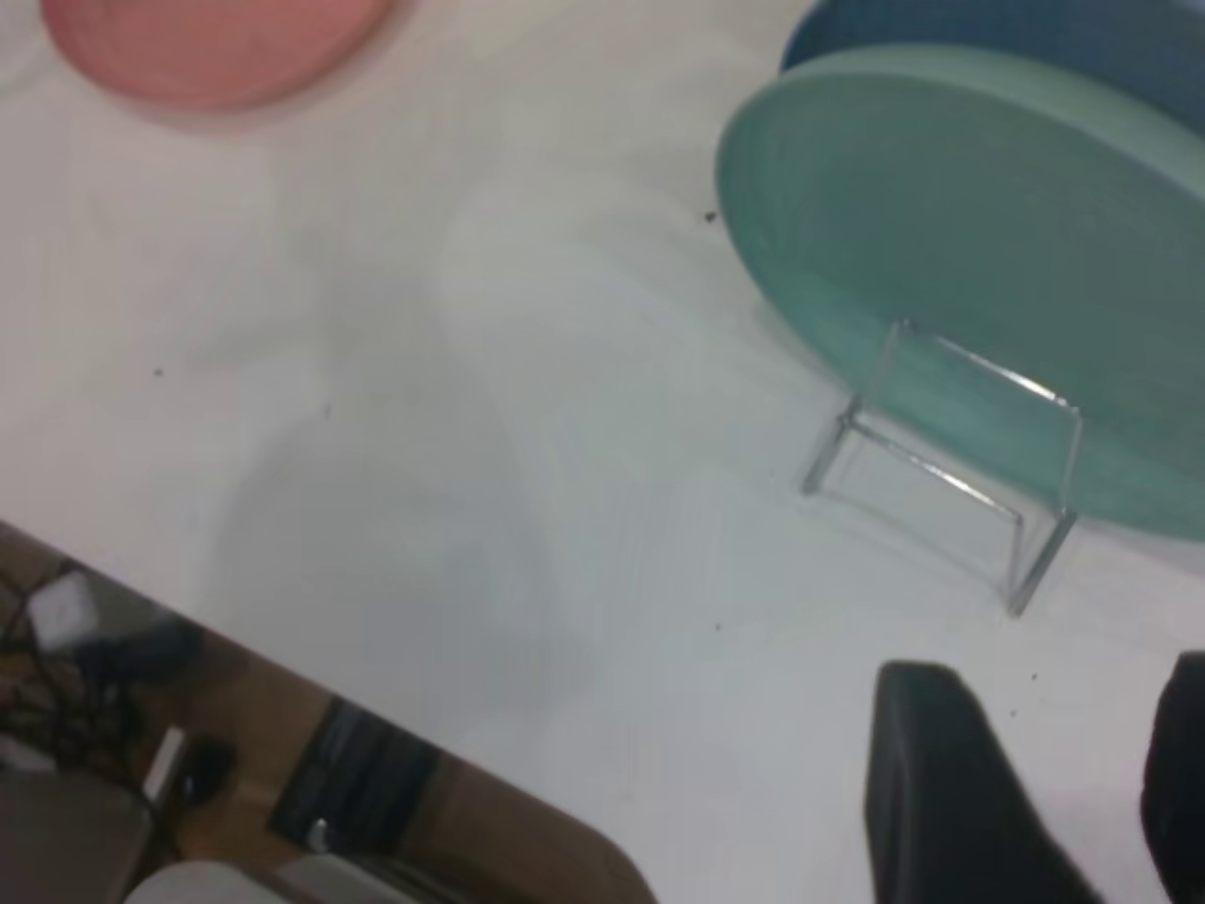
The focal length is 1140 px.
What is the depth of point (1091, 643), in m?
0.398
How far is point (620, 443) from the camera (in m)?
0.458
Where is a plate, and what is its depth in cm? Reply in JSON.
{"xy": [185, 55], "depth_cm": 56.1}
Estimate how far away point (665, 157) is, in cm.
49.3
